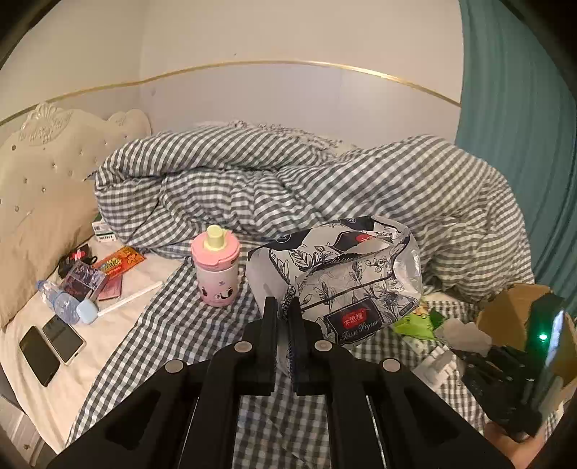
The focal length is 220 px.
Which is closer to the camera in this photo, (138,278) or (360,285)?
(360,285)

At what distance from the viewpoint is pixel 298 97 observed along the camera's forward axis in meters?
0.99

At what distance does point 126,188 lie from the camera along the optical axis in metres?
0.39

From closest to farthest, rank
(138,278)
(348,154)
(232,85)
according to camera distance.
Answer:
(348,154) < (138,278) < (232,85)

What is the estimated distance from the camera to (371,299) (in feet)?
0.46

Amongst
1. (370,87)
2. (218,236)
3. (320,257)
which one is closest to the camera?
(320,257)

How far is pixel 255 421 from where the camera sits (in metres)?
0.24

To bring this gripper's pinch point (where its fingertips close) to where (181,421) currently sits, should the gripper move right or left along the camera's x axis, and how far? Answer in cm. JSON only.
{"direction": "left", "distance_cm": 3.0}

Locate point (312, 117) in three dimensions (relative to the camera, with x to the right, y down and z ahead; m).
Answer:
(0.176, -0.694, 1.042)

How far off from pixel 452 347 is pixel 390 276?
0.16 metres

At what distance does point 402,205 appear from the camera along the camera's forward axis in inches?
14.00

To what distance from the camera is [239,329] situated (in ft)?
1.22

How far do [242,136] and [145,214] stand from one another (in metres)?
0.29

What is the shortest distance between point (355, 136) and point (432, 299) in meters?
0.95

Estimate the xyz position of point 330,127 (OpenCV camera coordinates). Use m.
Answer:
(0.271, -0.641, 1.053)

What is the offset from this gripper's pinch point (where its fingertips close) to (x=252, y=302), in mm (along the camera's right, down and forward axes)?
(-54, 75, 305)

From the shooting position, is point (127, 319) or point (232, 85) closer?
point (127, 319)

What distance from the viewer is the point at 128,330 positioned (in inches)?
12.99

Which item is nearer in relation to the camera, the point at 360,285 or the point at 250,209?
the point at 360,285

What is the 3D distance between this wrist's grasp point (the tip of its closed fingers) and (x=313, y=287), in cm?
2.3

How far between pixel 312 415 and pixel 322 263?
265 mm

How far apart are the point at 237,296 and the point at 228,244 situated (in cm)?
13.7

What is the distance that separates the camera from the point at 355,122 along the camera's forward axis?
3.290ft

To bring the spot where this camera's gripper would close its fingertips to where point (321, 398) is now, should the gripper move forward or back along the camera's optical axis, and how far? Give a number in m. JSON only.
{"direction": "forward", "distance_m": 0.143}

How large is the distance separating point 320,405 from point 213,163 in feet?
1.61

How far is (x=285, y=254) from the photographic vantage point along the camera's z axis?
0.13 meters

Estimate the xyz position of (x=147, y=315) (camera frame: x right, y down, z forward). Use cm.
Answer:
(-25.1, 12.9, 35.3)
